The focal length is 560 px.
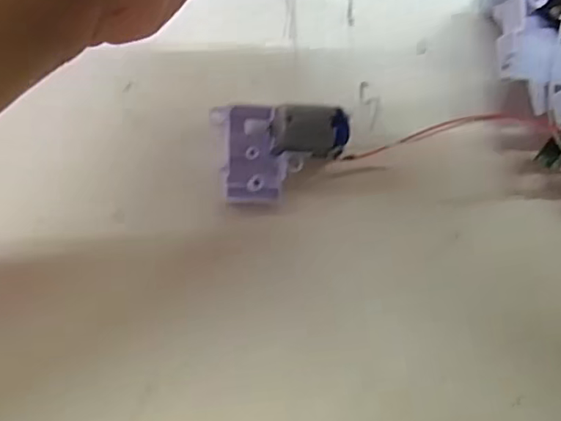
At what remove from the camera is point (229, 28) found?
222 millimetres

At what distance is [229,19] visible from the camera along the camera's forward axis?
0.222 meters

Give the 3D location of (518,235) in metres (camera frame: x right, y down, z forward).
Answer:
(0.098, 0.011, 0.244)

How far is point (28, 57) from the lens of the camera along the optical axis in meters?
0.117

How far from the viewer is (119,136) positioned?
20.7cm

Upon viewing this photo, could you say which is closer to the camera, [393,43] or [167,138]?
[167,138]

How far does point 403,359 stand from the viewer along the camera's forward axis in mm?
224

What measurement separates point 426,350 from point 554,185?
0.090m

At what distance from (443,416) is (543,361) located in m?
0.049

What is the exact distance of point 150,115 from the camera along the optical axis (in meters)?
0.211

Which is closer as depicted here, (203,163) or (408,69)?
(203,163)

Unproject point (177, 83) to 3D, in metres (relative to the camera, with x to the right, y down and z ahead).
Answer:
(-0.040, -0.048, 0.214)

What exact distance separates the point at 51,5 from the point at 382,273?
0.513 ft

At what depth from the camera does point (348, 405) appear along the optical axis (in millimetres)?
220

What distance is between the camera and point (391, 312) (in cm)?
22.4

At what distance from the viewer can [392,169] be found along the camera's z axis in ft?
0.731

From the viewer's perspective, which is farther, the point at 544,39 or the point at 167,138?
the point at 544,39

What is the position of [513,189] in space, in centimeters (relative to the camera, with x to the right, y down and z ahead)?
(9.7, -0.8, 24.6)

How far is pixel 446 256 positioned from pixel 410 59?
8.2cm

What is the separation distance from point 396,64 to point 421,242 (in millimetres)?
73

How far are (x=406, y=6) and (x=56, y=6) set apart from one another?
169 millimetres
